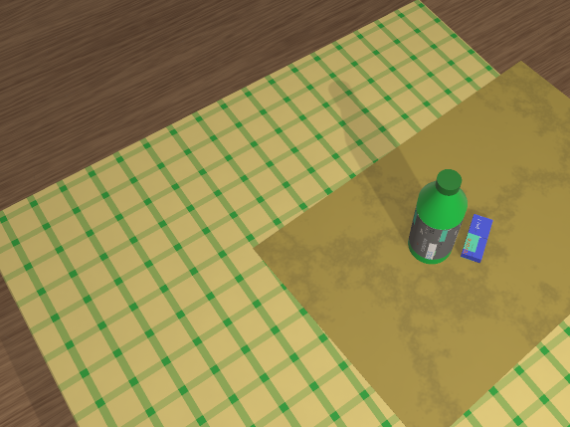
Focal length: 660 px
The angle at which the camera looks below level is 60 degrees.
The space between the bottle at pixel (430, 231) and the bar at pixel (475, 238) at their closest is 1.4 centimetres.
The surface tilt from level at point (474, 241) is 0 degrees.
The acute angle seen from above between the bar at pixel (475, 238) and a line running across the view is 67 degrees.
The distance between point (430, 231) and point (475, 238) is 11.4 centimetres.
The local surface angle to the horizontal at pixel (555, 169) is 0 degrees.
